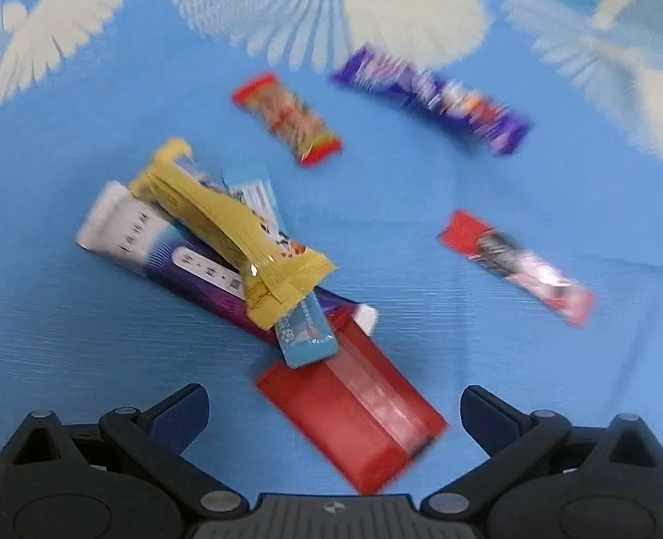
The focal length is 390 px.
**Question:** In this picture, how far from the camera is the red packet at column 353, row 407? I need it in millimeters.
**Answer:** about 164 mm

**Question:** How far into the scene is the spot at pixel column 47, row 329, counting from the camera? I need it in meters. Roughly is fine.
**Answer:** about 0.16 m

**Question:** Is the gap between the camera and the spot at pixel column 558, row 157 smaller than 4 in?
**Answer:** no

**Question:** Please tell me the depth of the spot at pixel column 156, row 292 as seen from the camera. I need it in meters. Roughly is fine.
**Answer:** about 0.18 m

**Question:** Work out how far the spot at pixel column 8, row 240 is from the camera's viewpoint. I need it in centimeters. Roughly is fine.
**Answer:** about 17 cm

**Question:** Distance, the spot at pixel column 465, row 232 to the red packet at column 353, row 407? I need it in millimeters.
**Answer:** about 110 mm

